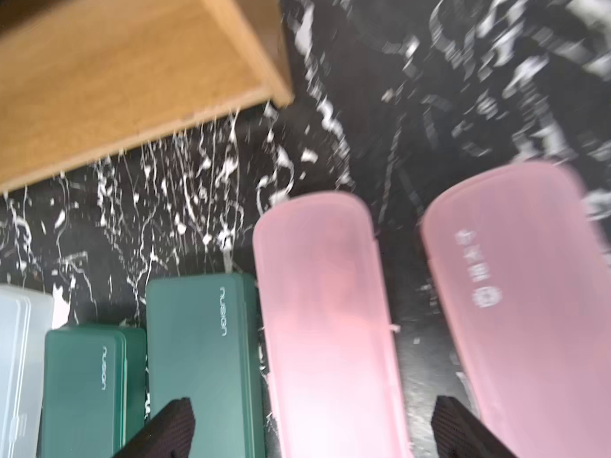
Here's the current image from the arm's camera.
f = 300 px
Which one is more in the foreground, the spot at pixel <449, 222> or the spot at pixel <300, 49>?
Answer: Checking the spot at pixel <449, 222> against the spot at pixel <300, 49>, the one with less depth is the spot at pixel <449, 222>.
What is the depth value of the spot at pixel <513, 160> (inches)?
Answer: The distance between the lens and the spot at pixel <513, 160> is 6.7 inches.
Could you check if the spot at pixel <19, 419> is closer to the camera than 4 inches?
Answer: Nope.
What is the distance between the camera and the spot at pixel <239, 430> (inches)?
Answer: Looking through the camera, the spot at pixel <239, 430> is about 7.1 inches away.
